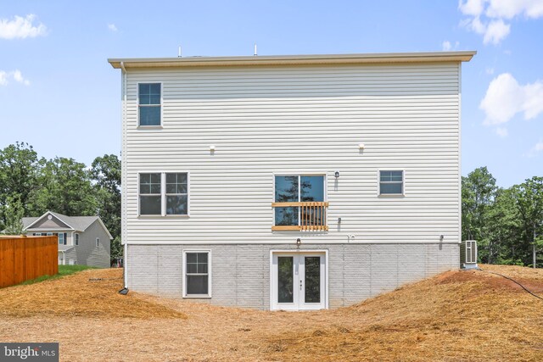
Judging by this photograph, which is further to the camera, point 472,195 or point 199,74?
point 472,195

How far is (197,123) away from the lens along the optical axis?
57.2ft

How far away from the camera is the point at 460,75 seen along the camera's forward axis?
17328 mm

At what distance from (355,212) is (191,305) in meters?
5.81

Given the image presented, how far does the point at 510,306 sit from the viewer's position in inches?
436

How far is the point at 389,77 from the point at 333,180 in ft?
12.3

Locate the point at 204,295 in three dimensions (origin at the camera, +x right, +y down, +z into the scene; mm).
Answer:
(-2083, 3581, 17094)

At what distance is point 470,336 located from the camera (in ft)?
31.1

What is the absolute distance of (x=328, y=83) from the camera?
17453 millimetres

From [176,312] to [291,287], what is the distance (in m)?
4.00

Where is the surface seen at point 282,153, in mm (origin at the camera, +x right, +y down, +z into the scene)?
(335, -857, 17266)

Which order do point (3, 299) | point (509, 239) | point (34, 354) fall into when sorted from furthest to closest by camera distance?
point (509, 239), point (3, 299), point (34, 354)

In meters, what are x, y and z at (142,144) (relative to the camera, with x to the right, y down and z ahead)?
(-4.12, -1.16, 17.42)

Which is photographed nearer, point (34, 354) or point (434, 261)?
point (34, 354)

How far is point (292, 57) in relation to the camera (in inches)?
674

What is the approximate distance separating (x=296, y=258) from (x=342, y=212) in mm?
2056

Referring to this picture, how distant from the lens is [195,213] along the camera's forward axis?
1723 centimetres

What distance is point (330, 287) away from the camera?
17.0m

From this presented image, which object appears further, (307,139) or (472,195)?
(472,195)

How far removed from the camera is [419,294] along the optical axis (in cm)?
1498

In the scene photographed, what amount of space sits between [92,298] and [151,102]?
21.1 ft

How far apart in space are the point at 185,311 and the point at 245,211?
3.64m

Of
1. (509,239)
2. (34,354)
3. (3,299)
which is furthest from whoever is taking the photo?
(509,239)
